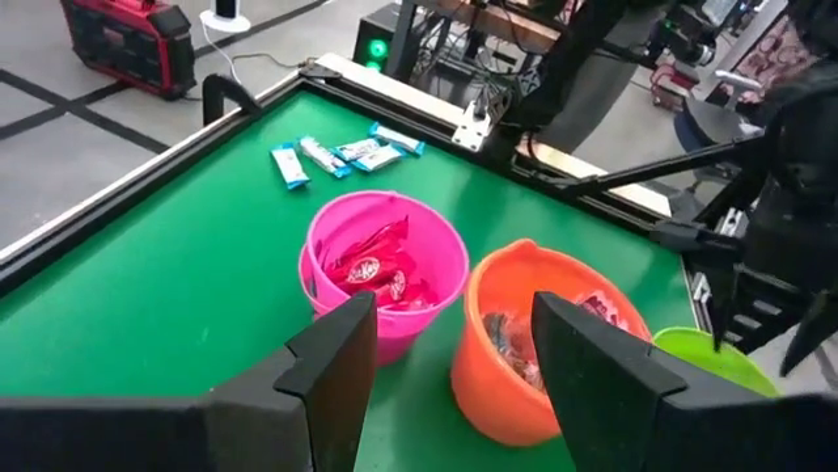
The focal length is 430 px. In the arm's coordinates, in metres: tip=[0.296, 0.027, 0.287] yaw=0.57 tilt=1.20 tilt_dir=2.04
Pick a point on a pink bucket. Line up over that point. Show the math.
Pink bucket: pixel (386, 262)
Spot straight below the gripper: below the picture
Error right in the picture ≈ 0.010 m
Error up in the picture ≈ 0.223 m
Picture right, in the arm's axes = (cos(yaw), sin(yaw)) = (cos(0.57), sin(0.57)) = (0.842, 0.540)
Picture up, in the arm's axes = (-sin(yaw), cos(yaw)) = (-0.540, 0.842)
Move = error right × picture right + error up × picture up = 0.010 × (0.842, 0.540) + 0.223 × (-0.540, 0.842) = (-0.112, 0.193) m
Target = tip + move = (0.296, 0.027) + (-0.112, 0.193) = (0.184, 0.220) m
Distance to move = √((-0.112)² + 0.193²) = 0.223 m
Already lined up (within 0.02 m)? 0.223 ≥ 0.02, so no
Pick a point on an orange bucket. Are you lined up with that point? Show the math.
Orange bucket: pixel (491, 390)
Spot straight below the gripper: below the picture
Error right in the picture ≈ 0.095 m
Error up in the picture ≈ 0.093 m
Picture right, in the arm's axes = (cos(yaw), sin(yaw)) = (cos(0.57), sin(0.57)) = (0.842, 0.540)
Picture up, in the arm's axes = (-sin(yaw), cos(yaw)) = (-0.540, 0.842)
Move = error right × picture right + error up × picture up = 0.095 × (0.842, 0.540) + 0.093 × (-0.540, 0.842) = (0.030, 0.130) m
Target = tip + move = (0.296, 0.027) + (0.030, 0.130) = (0.326, 0.157) m
Distance to move = √(0.030² + 0.130²) = 0.133 m
Lined up (within 0.02 m)? 0.133 ≥ 0.02, so no
